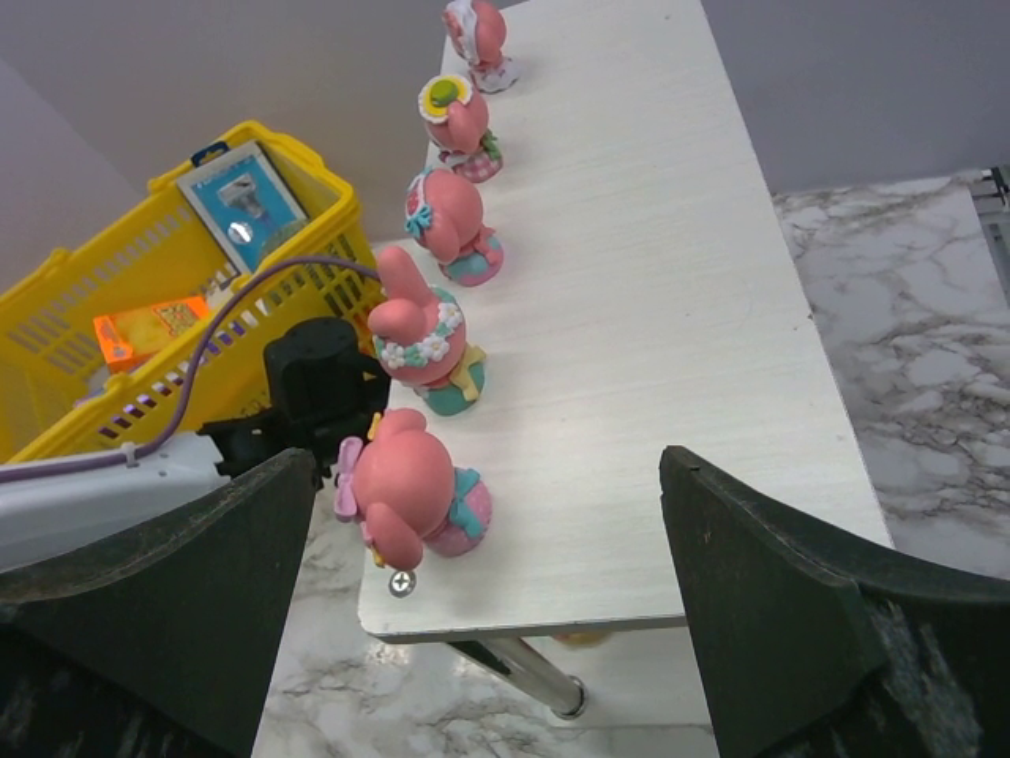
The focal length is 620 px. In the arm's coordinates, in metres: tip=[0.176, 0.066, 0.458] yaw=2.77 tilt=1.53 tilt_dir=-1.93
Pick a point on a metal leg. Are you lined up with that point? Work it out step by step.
Metal leg: at (513, 662)
Spot straight below the gripper: (581, 598)
Error right in the image ≈ -0.069 m
Error up in the image ≈ 0.013 m, after correcting for the viewing angle (in raw pixels, the point is below the landing spot)
Image right, in the arm's axes = (cos(yaw), sin(yaw)) = (cos(2.77), sin(2.77)) = (-0.932, 0.363)
Image up, in the arm's axes = (-sin(yaw), cos(yaw)) = (-0.363, -0.932)
Move = error right · image right + error up · image up = -0.069 · (-0.932, 0.363) + 0.013 · (-0.363, -0.932) = (0.060, -0.037) m
Goal = tip + move = (0.176, 0.066) + (0.060, -0.037) = (0.236, 0.029) m
Distance to move = √(0.060² + (-0.037)²) = 0.070 m
Lined up (within 0.02 m)? 0.070 ≥ 0.02, so no
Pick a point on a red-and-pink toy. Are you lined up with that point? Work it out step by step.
Red-and-pink toy: at (475, 24)
Spot straight below the gripper: (581, 598)
Error right in the image ≈ -0.027 m
Error up in the image ≈ 0.356 m
Image right, in the arm's axes = (cos(yaw), sin(yaw)) = (cos(2.77), sin(2.77)) = (-0.932, 0.363)
Image up, in the arm's axes = (-sin(yaw), cos(yaw)) = (-0.363, -0.932)
Move = error right · image right + error up · image up = -0.027 · (-0.932, 0.363) + 0.356 · (-0.363, -0.932) = (-0.104, -0.342) m
Goal = tip + move = (0.176, 0.066) + (-0.104, -0.342) = (0.072, -0.276) m
Distance to move = √((-0.104)² + (-0.342)²) = 0.357 m
Lined up (within 0.02 m)? 0.357 ≥ 0.02, so no
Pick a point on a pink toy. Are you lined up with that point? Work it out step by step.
Pink toy: at (401, 488)
Spot straight below the gripper: (581, 598)
Error right in the image ≈ -0.049 m
Error up in the image ≈ 0.026 m
Image right, in the arm's axes = (cos(yaw), sin(yaw)) = (cos(2.77), sin(2.77)) = (-0.932, 0.363)
Image up, in the arm's axes = (-sin(yaw), cos(yaw)) = (-0.363, -0.932)
Move = error right · image right + error up · image up = -0.049 · (-0.932, 0.363) + 0.026 · (-0.363, -0.932) = (0.036, -0.042) m
Goal = tip + move = (0.176, 0.066) + (0.036, -0.042) = (0.212, 0.024) m
Distance to move = √(0.036² + (-0.042)²) = 0.055 m
Lined up (within 0.02 m)? 0.055 ≥ 0.02, so no
